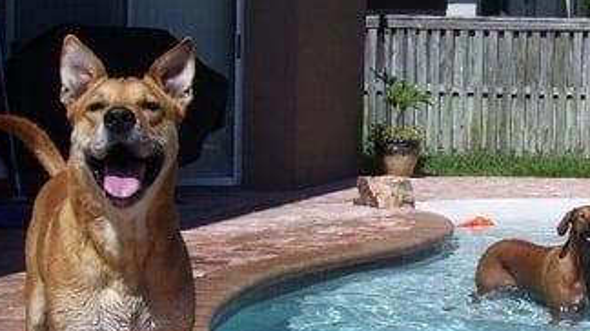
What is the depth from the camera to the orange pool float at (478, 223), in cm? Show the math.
Edges: (458, 224), (495, 223)
Physical size across the line of sight: about 31.8 cm
Size in pixels = sqrt((495 - 458)^2 + (224 - 223)^2) = 37 px
Focal length: about 1300 px
Depth = focal length * physical size / size in pixels = 1300 * 31.8 / 37 = 1117.3 cm
